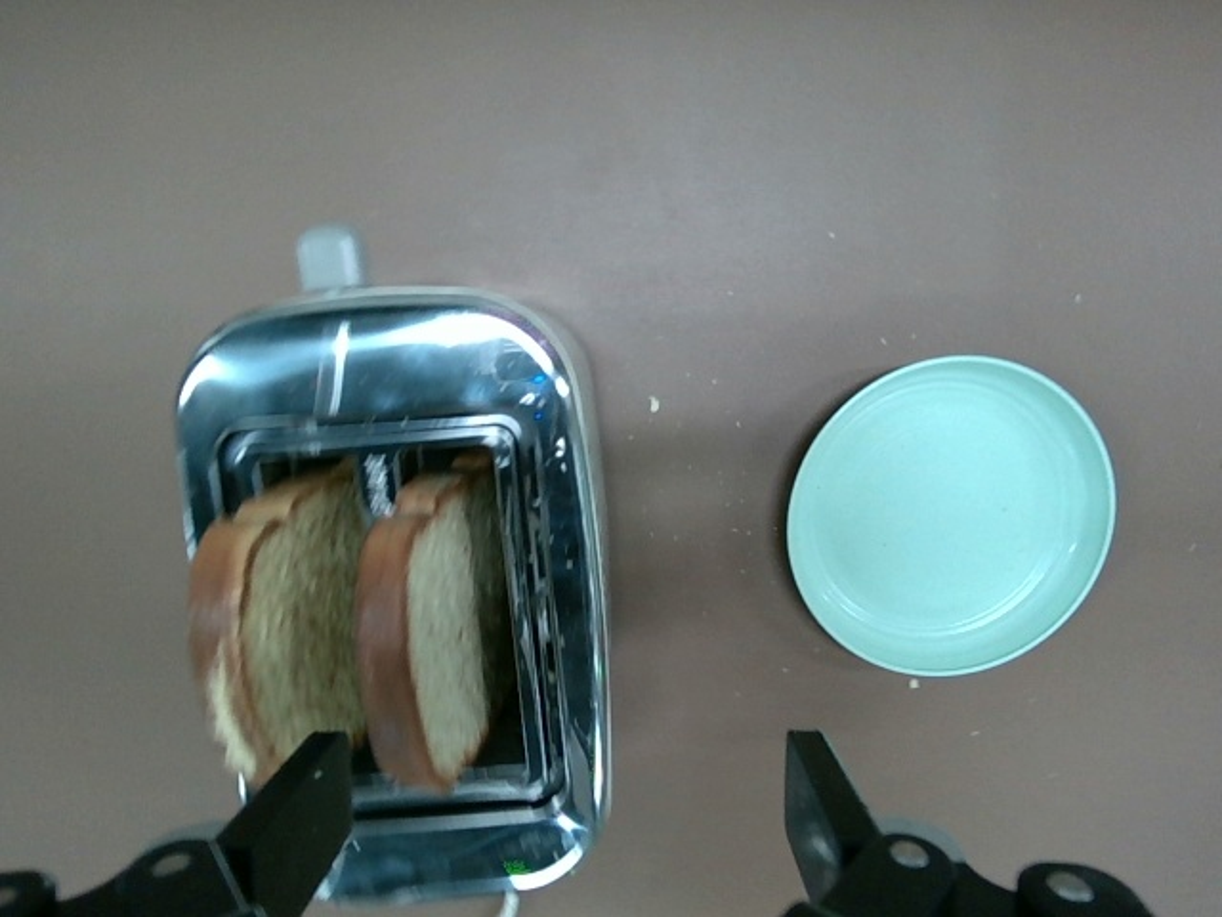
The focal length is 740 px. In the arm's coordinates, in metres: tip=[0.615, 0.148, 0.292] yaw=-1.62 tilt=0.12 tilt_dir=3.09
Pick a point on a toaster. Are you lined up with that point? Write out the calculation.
Toaster: pixel (575, 572)
Going straight down, the gripper lands at: (590, 564)
Error right in the image: about -0.006 m
Error up in the image: about -0.001 m
Image right, in the arm's axes = (cos(yaw), sin(yaw)) = (cos(-1.62), sin(-1.62)) = (-0.049, -0.999)
Image up, in the arm's axes = (-sin(yaw), cos(yaw)) = (0.999, -0.049)
Move = error right * image right + error up * image up = -0.006 * (-0.049, -0.999) + (-0.001) * (0.999, -0.049) = (-0.001, 0.006) m
Target = tip + move = (0.615, 0.148) + (-0.001, 0.006) = (0.614, 0.154) m
Distance to move = sqrt((-0.001)^2 + 0.006^2) = 0.006 m
Lined up (within 0.02 m)? 0.006 < 0.02, so yes
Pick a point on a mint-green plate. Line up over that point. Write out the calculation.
Mint-green plate: pixel (953, 512)
Going straight down, the gripper lands at: (590, 564)
Error right in the image: about 0.220 m
Error up in the image: about -0.031 m, after correcting for the viewing angle (in raw pixels, the point is above the landing spot)
Image right, in the arm's axes = (cos(yaw), sin(yaw)) = (cos(-1.62), sin(-1.62)) = (-0.049, -0.999)
Image up, in the arm's axes = (-sin(yaw), cos(yaw)) = (0.999, -0.049)
Move = error right * image right + error up * image up = 0.220 * (-0.049, -0.999) + (-0.031) * (0.999, -0.049) = (-0.042, -0.218) m
Target = tip + move = (0.615, 0.148) + (-0.042, -0.218) = (0.573, -0.070) m
Distance to move = sqrt((-0.042)^2 + (-0.218)^2) = 0.222 m
Lined up to begin with (within 0.02 m)? 0.222 >= 0.02, so no
